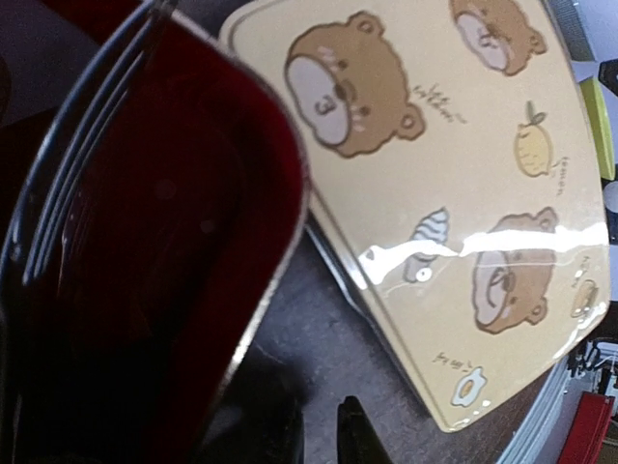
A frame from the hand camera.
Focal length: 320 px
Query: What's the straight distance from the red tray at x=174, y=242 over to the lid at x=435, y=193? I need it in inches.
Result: 2.9 inches
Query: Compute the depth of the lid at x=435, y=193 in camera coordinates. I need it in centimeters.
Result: 9.4 centimeters
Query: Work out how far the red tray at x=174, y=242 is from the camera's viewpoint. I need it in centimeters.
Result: 7.5 centimeters
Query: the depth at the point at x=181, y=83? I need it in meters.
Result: 0.067 meters
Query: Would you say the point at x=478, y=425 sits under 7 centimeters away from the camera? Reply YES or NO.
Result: NO
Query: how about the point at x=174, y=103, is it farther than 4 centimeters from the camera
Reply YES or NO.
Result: YES
